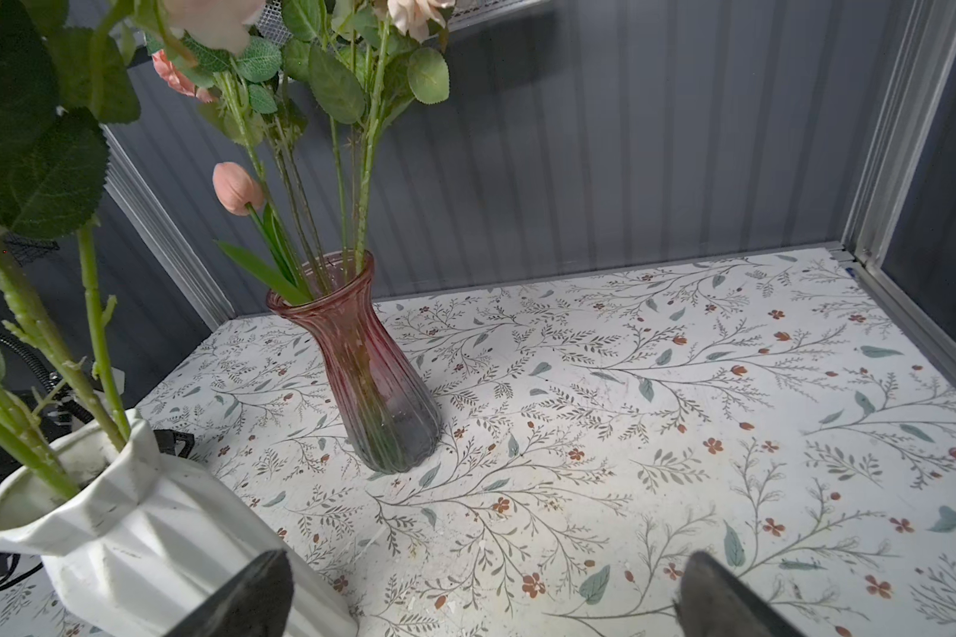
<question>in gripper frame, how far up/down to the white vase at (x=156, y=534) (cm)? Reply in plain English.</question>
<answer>Go 7.8 cm down.</answer>
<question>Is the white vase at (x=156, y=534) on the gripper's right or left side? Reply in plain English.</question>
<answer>Left, that's it.</answer>
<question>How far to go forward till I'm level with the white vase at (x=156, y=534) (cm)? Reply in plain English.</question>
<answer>7.6 cm forward.</answer>
